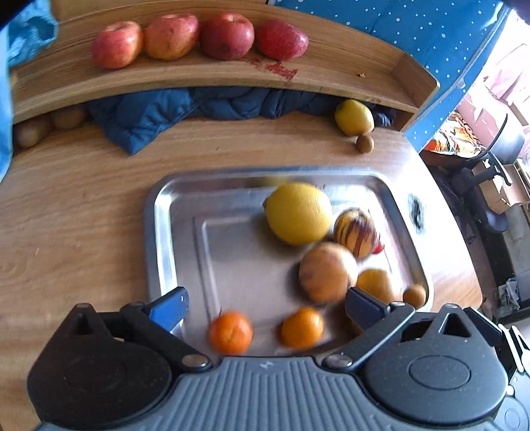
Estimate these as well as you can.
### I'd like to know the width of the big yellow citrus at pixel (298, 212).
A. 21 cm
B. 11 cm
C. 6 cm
C

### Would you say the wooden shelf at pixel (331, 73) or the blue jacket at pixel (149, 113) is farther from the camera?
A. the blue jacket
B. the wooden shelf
B

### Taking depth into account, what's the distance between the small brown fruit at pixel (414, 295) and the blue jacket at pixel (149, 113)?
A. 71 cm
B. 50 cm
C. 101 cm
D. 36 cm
D

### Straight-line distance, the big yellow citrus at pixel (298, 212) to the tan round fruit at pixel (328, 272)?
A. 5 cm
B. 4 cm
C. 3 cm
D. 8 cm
A

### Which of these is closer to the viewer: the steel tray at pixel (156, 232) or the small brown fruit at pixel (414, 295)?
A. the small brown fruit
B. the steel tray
B

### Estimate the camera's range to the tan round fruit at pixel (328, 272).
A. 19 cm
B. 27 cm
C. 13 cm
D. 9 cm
A

